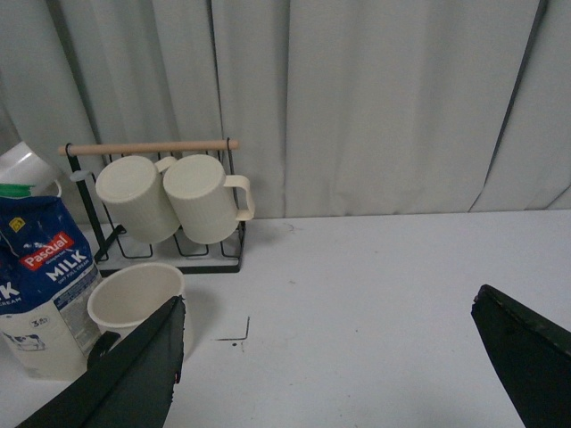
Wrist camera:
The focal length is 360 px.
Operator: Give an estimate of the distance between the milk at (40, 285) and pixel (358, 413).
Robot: 31.1 cm
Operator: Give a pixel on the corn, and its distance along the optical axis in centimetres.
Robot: I can't see the corn here.
